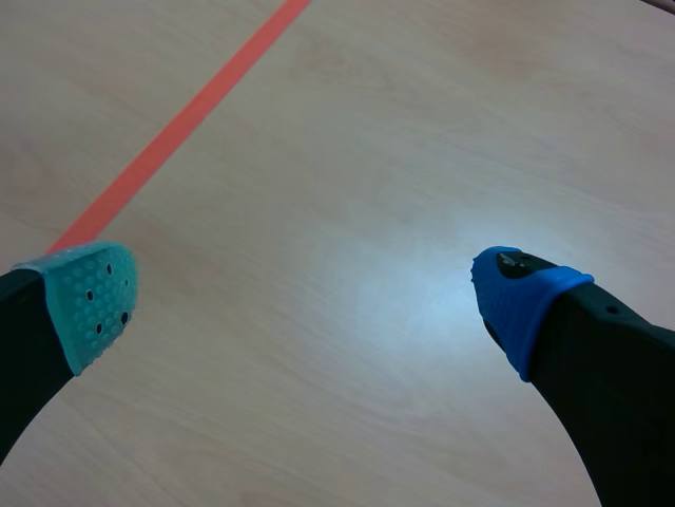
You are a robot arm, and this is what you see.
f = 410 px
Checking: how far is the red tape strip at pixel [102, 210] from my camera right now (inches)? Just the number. 11.8
